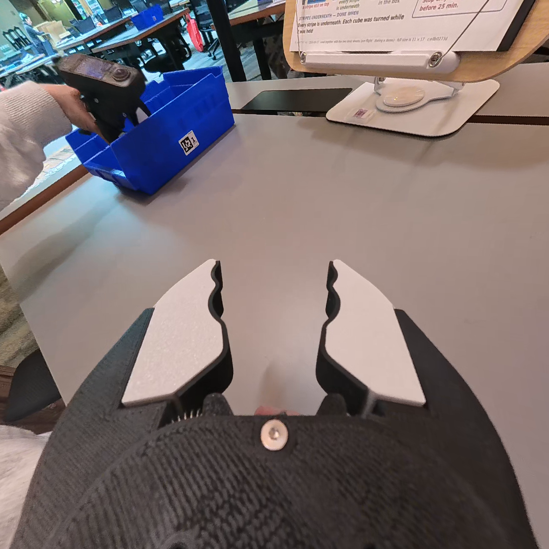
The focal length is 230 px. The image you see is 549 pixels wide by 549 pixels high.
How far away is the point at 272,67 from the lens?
2248 millimetres

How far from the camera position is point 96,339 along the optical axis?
0.283 metres

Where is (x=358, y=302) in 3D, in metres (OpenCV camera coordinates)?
(0.034, 0.011, 0.094)

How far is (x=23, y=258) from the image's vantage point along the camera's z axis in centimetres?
44.5

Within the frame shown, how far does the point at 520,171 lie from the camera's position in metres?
0.257

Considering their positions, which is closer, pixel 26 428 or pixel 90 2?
pixel 26 428

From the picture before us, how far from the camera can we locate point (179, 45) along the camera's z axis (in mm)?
2764

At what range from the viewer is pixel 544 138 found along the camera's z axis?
0.273 metres

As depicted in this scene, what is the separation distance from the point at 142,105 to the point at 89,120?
91 mm

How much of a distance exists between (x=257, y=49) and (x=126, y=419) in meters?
2.736

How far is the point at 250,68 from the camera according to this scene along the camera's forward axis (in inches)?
125.59

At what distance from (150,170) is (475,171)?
1.621ft

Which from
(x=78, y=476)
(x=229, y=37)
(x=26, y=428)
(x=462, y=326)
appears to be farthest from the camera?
(x=229, y=37)

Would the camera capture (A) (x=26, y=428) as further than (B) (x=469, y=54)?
Yes

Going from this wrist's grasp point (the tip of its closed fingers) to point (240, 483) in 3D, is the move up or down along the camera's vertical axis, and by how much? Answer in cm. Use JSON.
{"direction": "down", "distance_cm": 4.6}

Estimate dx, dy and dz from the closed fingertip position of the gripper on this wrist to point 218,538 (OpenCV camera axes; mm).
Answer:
(-9, 50, -108)

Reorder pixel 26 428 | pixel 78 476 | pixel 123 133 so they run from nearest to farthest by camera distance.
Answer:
pixel 78 476 < pixel 26 428 < pixel 123 133

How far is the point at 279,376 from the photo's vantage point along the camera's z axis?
0.205 meters

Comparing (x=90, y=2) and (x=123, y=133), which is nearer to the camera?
(x=123, y=133)

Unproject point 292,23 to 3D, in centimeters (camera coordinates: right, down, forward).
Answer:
(2.7, -38.3, 35.2)

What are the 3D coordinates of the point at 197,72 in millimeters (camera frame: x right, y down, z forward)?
(-166, -432, 493)

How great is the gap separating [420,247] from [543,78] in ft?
1.198

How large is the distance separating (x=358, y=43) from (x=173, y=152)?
343mm

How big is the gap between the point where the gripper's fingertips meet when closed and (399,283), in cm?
14.4

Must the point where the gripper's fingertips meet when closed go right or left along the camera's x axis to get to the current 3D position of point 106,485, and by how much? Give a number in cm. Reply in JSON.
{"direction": "left", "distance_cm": 3.2}

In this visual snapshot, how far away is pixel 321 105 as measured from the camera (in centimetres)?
47.2

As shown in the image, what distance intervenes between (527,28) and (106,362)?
0.380 metres
